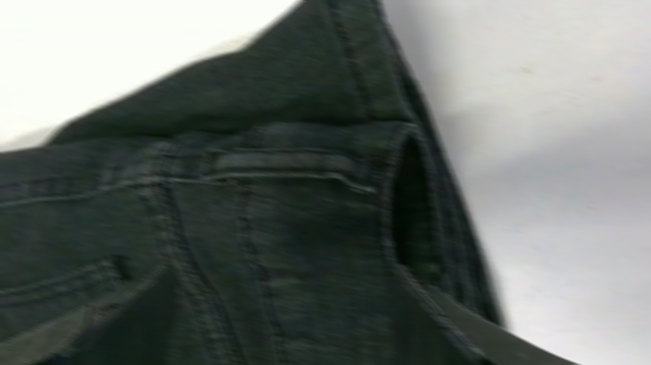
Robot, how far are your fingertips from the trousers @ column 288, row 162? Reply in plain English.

45 millimeters away.

